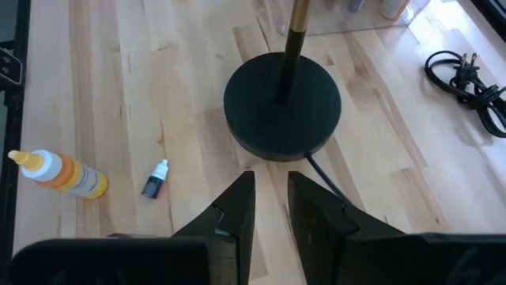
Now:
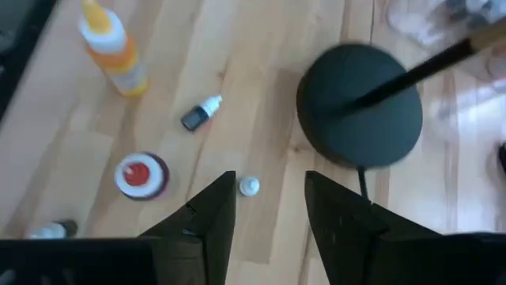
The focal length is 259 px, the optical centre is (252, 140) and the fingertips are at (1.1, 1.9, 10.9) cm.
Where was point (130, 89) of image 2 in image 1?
[92, 192]
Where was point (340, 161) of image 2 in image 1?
[287, 157]
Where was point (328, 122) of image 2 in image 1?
[261, 130]
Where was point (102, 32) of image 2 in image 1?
[38, 167]
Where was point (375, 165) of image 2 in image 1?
[317, 145]
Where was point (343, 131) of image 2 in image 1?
[277, 130]
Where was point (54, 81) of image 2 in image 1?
[36, 215]
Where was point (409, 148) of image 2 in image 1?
[338, 115]
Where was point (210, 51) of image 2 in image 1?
[145, 128]
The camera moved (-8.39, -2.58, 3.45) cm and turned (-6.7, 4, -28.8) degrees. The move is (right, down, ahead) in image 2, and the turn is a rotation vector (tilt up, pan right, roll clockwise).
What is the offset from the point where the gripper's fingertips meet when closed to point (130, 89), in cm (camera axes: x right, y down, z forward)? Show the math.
Same point in image 1: (92, 192)
Lens distortion: small
With the camera's turn undone = (92, 192) rotated by (6.7, -4, 28.8) degrees = (68, 72)
Parallax in x = 68 - 130 = -62 px
Pixels from centre = 68 - 252 = -184 px
Depth = (focal length * move right - pixels from centre * move ahead) / parallax = (259 * (-8.39) - (-184) * 3.45) / (-62) = (-2173.01 - (-634.8)) / (-62) = -1538.21 / (-62) = 24.8 cm
Right of the camera: about -11.8 cm
Down from the camera: about -5.0 cm
From the fingertips = (right, down, depth) - fingertips = (-11.8, -5.0, 24.8) - (1.1, 1.9, 10.9) = (-12.9, -6.9, 13.9) cm
Would closing now pinch that exact spot? no
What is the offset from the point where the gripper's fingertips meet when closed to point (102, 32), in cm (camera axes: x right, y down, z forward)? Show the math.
Same point in image 1: (38, 167)
Lens distortion: small
With the camera's turn undone = (38, 167) rotated by (6.7, -4, 28.8) degrees = (24, 19)
Parallax in x = 24 - 102 = -78 px
Pixels from centre = 24 - 252 = -228 px
Depth = (focal length * move right - pixels from centre * move ahead) / parallax = (259 * (-8.39) - (-228) * 3.45) / (-78) = (-2173.01 - (-786.6)) / (-78) = -1386.41 / (-78) = 17.8 cm
Right of the camera: about -10.5 cm
Down from the camera: about -7.5 cm
From the fingertips = (right, down, depth) - fingertips = (-10.5, -7.5, 17.8) - (1.1, 1.9, 10.9) = (-11.6, -9.4, 6.9) cm
Would closing now pinch that exact spot? no
